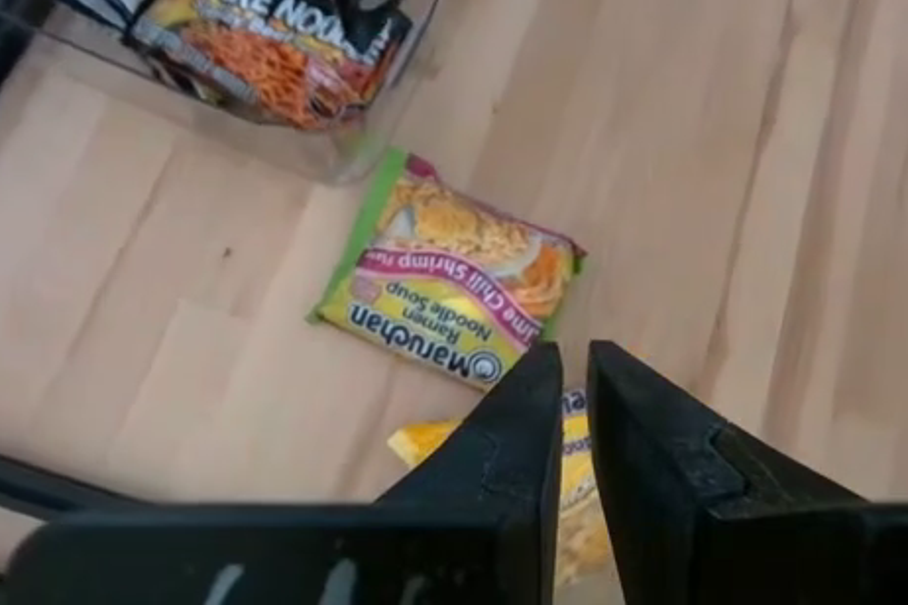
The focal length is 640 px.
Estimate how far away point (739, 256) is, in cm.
44.4
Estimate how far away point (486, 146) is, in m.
0.44
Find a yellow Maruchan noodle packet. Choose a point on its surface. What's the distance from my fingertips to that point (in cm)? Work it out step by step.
Where the fingertips would meet: at (577, 369), depth ~ 11.0 cm
Yellow Maruchan noodle packet: at (454, 274), depth ~ 38.1 cm
Forward = object depth - fingertip depth = 38.1 - 11.0 = 27.1 cm
Right of the fingertips ~ -4.8 cm
Down from the fingertips ~ -0.9 cm
Straight-line distance = sqrt(forward**2 + right**2 + down**2) = sqrt(27.1**2 + (-4.8)**2 + (-0.9)**2) = 27.5 cm
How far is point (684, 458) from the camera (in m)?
0.06
